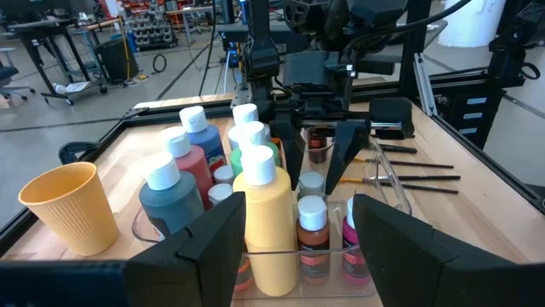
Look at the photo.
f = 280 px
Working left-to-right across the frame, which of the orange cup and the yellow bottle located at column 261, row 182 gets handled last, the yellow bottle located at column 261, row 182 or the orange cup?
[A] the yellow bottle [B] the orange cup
[A]
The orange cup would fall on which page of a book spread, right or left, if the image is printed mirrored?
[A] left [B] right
[B]
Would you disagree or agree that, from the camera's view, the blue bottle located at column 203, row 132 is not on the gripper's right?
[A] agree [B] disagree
[A]
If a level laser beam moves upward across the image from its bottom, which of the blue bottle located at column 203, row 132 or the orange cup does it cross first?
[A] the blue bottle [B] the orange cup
[B]
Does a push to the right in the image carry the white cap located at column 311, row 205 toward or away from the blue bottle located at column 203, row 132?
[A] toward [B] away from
[B]
